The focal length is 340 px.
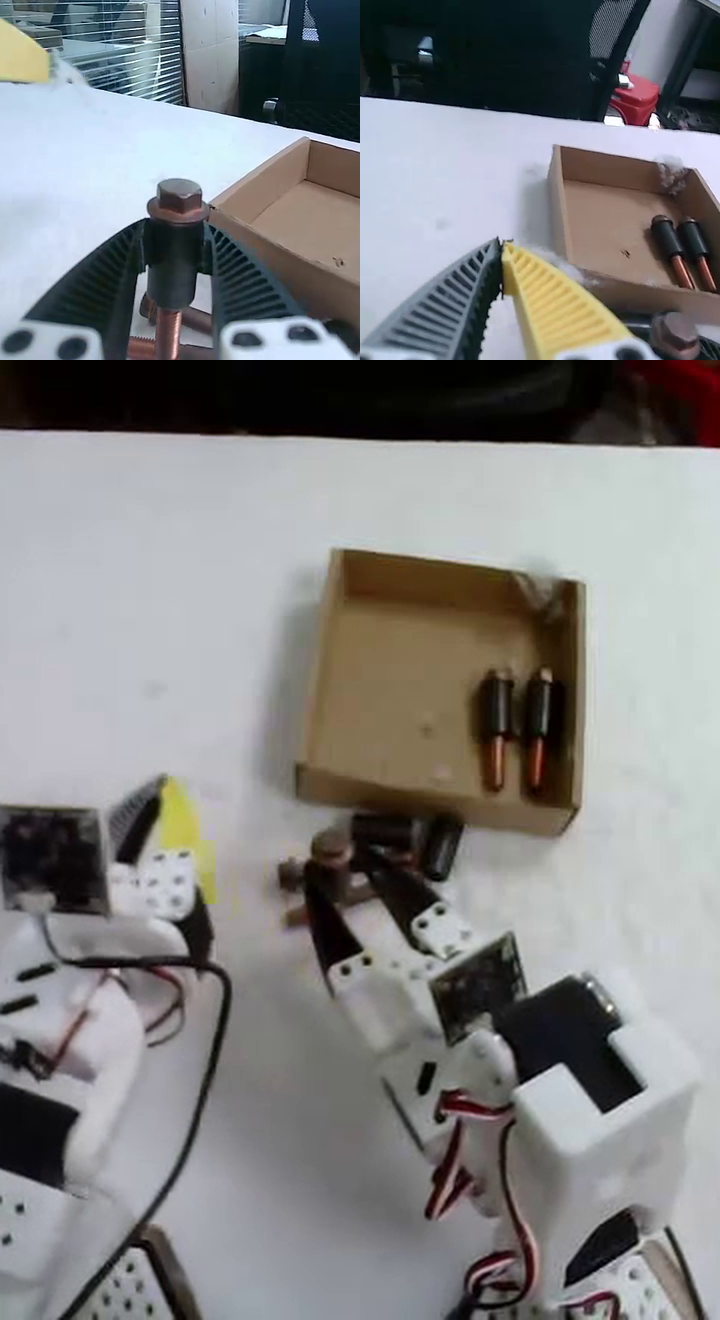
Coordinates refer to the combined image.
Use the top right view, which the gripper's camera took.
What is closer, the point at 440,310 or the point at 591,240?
the point at 440,310

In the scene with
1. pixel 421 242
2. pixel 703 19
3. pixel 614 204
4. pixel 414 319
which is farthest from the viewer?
pixel 703 19

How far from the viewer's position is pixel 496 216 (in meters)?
0.307

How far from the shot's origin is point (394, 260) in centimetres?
24.0

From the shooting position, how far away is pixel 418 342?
0.078 metres

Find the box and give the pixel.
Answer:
[617,217]

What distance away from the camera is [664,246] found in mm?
329

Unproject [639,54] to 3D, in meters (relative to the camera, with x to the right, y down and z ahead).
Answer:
(0.534, -0.673, 1.867)

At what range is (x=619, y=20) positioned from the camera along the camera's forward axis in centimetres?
68.1

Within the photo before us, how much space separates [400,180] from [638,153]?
0.334m

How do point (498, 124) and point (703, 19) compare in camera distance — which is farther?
point (703, 19)

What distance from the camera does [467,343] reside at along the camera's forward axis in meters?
0.083

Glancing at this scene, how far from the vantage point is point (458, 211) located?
295 mm

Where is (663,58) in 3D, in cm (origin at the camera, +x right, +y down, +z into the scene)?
(66.8, -65.8, 189.0)

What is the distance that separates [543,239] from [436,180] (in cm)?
11.4

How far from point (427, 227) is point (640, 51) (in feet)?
6.086

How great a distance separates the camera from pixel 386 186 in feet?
0.942

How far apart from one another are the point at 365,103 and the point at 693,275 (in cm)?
37.0
